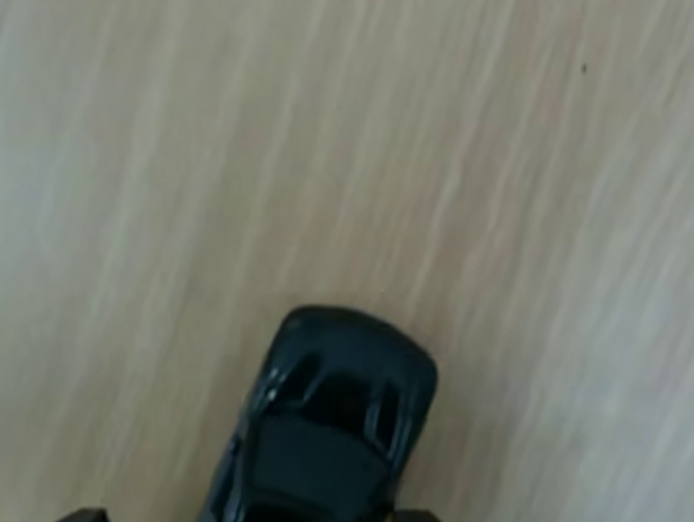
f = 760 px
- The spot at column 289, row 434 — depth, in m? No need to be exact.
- About 0.12 m
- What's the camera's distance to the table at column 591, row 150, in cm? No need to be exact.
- About 13 cm
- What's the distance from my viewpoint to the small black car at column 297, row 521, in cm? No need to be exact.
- About 12 cm
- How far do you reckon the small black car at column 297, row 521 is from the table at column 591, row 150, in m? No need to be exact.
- About 0.08 m
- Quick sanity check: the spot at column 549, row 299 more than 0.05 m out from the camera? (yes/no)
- Yes
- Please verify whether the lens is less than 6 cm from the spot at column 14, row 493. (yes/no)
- No
